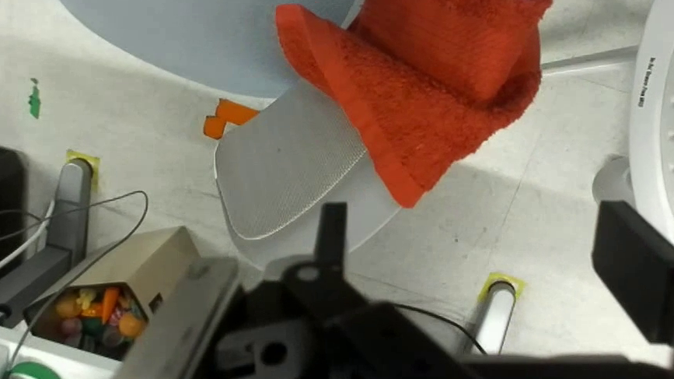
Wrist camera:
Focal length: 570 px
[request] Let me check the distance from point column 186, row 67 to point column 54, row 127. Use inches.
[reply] 30.4
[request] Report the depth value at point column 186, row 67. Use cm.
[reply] 82.7
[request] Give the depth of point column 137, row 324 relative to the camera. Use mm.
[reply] 1305
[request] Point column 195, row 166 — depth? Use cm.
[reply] 140.4
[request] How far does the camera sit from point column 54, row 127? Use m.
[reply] 1.439
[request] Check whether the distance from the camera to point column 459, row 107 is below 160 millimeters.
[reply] no
